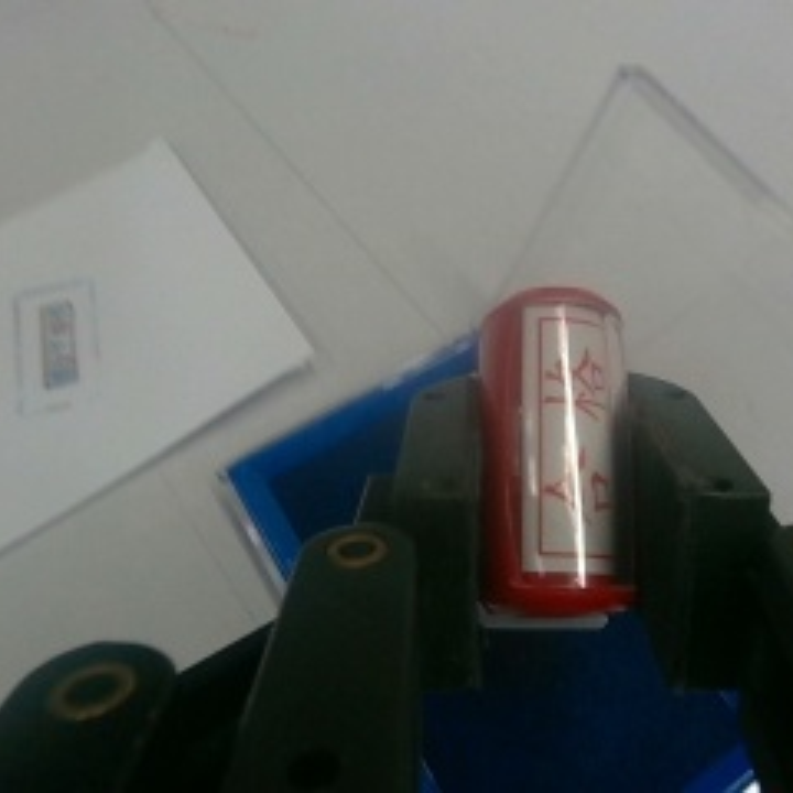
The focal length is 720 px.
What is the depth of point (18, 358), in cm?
21.4
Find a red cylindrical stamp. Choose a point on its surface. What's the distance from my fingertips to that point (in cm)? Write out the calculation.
Where the fingertips would meet: at (541, 437), depth ≈ 11.2 cm
Red cylindrical stamp: at (550, 332), depth ≈ 9.4 cm
Forward = object depth − fingertip depth = 9.4 − 11.2 = -1.8 cm
Right of the fingertips ≈ 0.0 cm
Down from the fingertips ≈ -1.5 cm
Distance = √(forward² + right² + down²) = √((-1.8)² + 0.0² + (-1.5)²) = 2.3 cm
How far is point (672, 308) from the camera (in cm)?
23.4
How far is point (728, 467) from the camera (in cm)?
7.8
